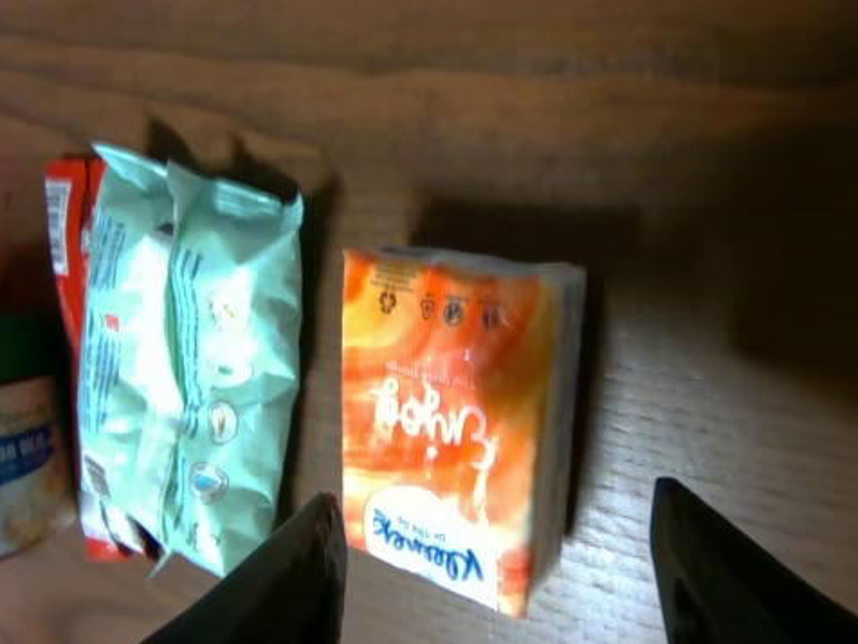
| the pale green packet length | 112 mm |
| farther one between the pale green packet and the orange box at pixel [462, 322] | The pale green packet |
| the pale green packet at pixel [190, 385] → the orange box at pixel [462, 322] length | 103 mm |
